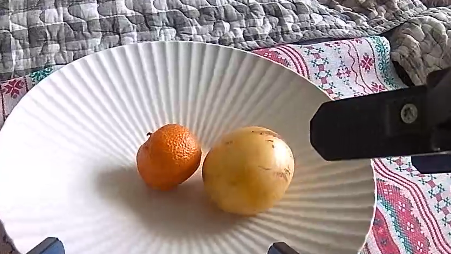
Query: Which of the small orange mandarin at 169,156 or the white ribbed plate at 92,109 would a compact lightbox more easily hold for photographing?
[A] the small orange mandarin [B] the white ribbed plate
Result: [A] the small orange mandarin
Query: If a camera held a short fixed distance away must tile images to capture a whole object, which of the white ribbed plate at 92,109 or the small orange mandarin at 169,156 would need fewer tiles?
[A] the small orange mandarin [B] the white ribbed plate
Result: [A] the small orange mandarin
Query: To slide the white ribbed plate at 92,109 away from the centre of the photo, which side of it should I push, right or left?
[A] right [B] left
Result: [A] right
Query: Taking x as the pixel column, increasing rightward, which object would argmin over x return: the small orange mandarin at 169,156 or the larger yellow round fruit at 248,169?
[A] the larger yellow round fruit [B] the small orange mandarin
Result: [B] the small orange mandarin
